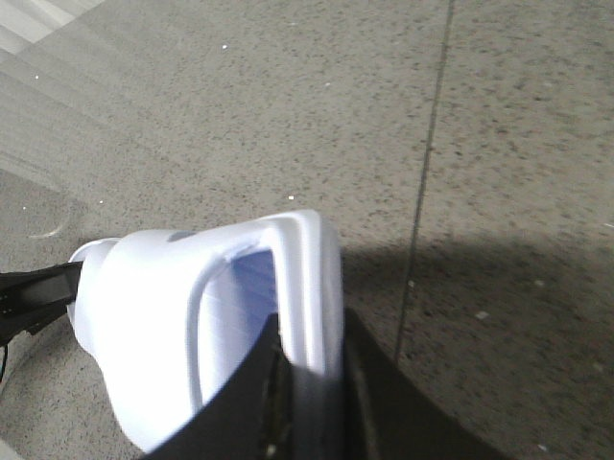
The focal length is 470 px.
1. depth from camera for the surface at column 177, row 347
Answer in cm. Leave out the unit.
15.2
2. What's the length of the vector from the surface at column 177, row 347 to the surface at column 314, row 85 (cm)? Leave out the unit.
28.5
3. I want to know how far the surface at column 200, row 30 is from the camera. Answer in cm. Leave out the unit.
55.2
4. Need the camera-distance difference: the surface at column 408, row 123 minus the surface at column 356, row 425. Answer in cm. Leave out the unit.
23.4
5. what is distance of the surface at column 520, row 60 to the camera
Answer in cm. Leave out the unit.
28.1
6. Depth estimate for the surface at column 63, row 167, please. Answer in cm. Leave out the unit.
65.5
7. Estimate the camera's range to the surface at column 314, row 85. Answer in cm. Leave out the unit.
38.9
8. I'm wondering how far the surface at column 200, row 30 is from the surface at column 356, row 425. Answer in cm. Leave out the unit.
55.0
